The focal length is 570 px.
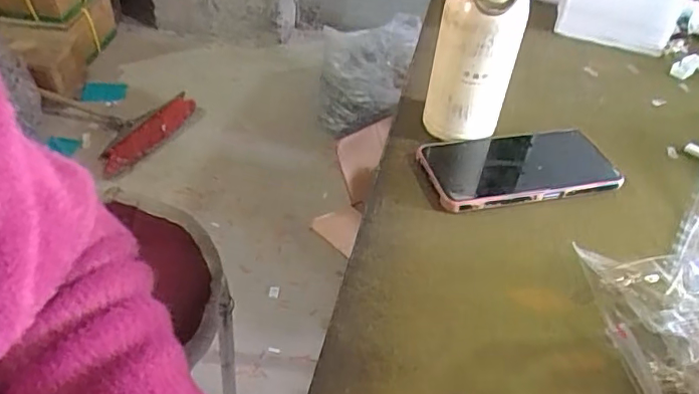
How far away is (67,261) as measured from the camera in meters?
0.28

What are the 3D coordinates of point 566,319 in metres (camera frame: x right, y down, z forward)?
(0.149, 0.084, 0.389)

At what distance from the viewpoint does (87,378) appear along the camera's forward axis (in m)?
0.25

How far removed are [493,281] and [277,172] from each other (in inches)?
47.86

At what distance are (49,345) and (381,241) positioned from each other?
0.756 ft

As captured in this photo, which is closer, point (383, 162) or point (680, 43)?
point (383, 162)

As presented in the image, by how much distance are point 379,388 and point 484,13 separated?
0.28 meters

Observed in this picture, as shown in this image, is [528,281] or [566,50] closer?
[528,281]

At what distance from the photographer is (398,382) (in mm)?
343

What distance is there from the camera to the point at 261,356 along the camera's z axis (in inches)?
45.19

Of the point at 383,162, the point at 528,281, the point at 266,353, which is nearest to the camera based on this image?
the point at 528,281

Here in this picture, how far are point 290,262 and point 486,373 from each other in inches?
36.99

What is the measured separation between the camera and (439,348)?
36.5 cm

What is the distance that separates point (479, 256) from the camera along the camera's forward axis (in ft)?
1.39

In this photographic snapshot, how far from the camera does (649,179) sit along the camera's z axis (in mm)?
514

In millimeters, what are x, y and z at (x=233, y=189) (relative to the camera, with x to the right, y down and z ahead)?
(-302, -20, 1476)

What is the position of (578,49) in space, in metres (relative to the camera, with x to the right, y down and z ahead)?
(0.279, -0.179, 0.688)

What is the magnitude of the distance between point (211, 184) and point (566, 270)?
1184mm

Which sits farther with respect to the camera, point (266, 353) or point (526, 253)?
point (266, 353)

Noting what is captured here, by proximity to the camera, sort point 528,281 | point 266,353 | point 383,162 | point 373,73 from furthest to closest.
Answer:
point 373,73 → point 266,353 → point 383,162 → point 528,281

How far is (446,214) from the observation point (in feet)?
1.48

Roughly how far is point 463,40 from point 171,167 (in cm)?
114.8

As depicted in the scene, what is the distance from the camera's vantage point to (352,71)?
5.343 feet
